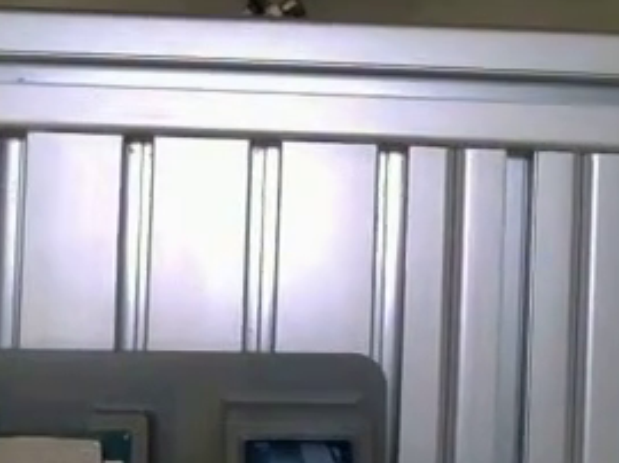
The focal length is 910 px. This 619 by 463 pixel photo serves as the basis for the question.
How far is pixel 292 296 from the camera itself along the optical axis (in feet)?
0.912

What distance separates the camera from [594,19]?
116.1 centimetres

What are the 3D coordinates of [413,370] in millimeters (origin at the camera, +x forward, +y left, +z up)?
(279, -32, -43)

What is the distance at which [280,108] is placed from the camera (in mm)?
282

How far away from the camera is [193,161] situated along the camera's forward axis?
0.279m

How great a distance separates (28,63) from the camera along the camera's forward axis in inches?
10.96

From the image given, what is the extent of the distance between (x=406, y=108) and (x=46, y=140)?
0.366ft

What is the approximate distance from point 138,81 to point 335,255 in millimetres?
82

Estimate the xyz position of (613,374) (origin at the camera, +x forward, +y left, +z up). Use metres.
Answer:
(0.283, -0.094, -0.045)

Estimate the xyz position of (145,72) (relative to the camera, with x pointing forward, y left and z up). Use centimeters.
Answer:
(28.2, 5.1, 4.9)

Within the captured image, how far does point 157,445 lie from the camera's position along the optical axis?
0.873 ft

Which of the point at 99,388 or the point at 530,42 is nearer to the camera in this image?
the point at 99,388

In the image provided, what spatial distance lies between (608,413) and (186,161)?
0.499 ft

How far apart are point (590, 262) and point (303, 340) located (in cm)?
9.3

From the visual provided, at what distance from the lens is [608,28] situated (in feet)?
3.811

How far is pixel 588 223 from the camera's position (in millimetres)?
287

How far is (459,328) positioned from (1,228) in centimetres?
14.5

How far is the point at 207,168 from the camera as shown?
27.9cm

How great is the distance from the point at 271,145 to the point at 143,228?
0.047m
